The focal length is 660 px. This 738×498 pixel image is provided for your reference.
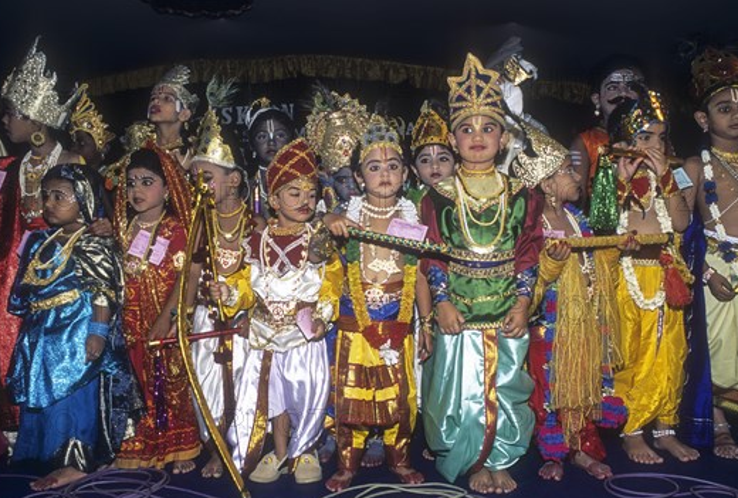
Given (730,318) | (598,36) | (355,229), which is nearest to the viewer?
(355,229)

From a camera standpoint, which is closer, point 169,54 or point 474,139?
point 474,139

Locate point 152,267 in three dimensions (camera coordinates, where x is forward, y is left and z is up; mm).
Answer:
(3728, 1224, -104)

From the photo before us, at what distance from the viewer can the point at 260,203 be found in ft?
15.4

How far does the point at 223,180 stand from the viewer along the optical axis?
13.1 ft

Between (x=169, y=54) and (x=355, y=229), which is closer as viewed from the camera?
(x=355, y=229)

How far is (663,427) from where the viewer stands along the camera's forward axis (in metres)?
3.88

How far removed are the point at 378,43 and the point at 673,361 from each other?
16.6 ft

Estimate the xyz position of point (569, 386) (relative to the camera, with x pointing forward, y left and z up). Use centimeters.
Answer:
(355, -107, -73)

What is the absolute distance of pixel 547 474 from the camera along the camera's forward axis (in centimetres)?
355

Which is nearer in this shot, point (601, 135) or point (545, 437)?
point (545, 437)

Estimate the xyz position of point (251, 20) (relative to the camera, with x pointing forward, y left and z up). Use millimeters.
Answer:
(6803, 1213, 2367)

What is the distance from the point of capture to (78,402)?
3.55 m

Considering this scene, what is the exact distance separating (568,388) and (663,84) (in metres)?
6.22

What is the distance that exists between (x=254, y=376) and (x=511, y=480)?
57.4 inches

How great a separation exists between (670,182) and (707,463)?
1580mm

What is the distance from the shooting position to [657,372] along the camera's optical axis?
3.75 metres

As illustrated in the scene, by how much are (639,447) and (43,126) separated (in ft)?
13.4

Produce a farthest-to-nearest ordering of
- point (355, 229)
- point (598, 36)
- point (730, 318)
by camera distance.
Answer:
1. point (598, 36)
2. point (730, 318)
3. point (355, 229)

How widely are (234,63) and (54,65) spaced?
2.36 m

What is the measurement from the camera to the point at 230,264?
3635mm

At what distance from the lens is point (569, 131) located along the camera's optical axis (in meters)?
8.34

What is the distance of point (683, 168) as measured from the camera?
408cm
